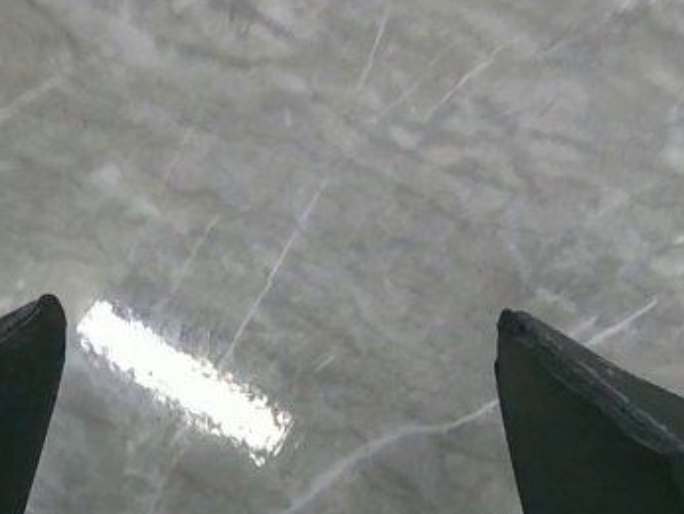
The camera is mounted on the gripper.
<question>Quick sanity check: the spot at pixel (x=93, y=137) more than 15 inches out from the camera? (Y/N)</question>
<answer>N</answer>
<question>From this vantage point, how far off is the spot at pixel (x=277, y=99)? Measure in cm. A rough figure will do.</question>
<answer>24</answer>
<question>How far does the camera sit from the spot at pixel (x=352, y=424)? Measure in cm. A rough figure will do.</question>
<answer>22</answer>
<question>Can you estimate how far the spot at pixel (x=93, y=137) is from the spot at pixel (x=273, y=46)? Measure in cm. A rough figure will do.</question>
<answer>6</answer>
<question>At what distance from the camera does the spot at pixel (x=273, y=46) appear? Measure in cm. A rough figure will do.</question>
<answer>24</answer>
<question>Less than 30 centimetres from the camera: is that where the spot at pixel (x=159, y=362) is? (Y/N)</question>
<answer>Y</answer>
